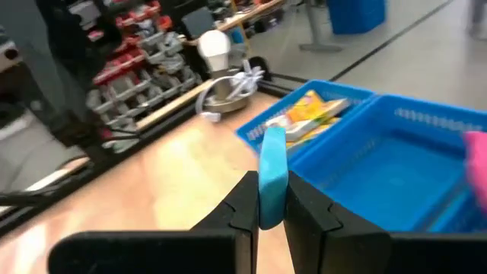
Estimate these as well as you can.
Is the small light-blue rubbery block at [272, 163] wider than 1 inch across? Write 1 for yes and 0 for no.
0
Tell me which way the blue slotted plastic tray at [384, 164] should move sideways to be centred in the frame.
Left.
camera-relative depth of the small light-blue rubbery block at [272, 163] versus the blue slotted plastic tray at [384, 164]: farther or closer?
Closer.
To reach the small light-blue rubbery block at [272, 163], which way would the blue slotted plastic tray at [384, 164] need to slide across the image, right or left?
Left.
